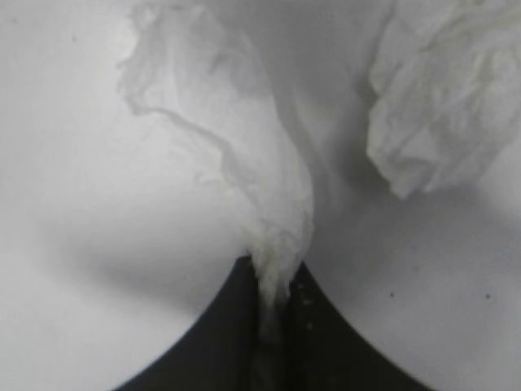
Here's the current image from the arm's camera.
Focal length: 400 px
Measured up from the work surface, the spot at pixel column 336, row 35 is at zero millimetres.
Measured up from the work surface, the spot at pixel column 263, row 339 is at seventeen millimetres.
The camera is one hundred six millimetres above the work surface.
